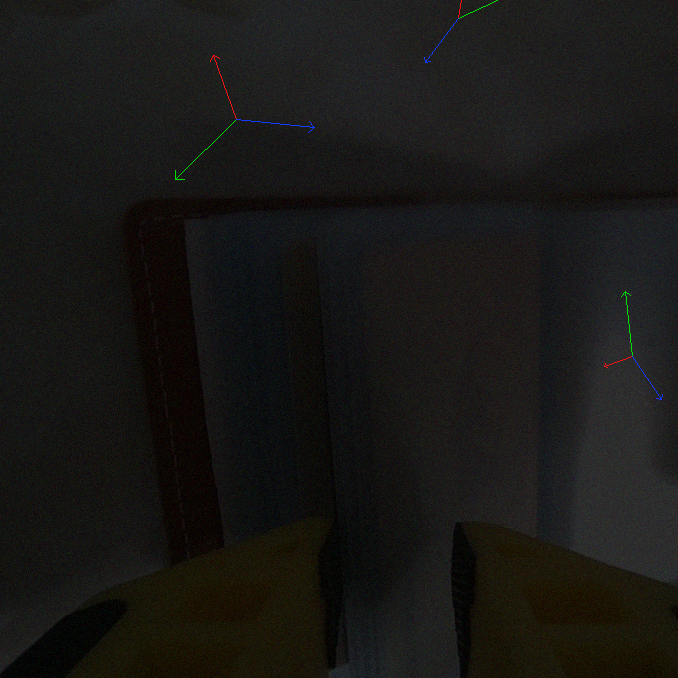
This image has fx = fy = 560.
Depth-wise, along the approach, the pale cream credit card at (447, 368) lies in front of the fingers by 0.5 inches.
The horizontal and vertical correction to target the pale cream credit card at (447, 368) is 0.3 inches right and 1.1 inches up.
